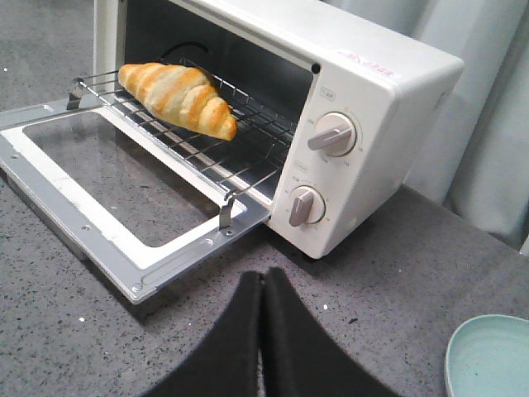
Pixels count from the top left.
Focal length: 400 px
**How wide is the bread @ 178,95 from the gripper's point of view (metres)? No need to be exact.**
0.06

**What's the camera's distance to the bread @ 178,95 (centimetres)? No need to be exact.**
41

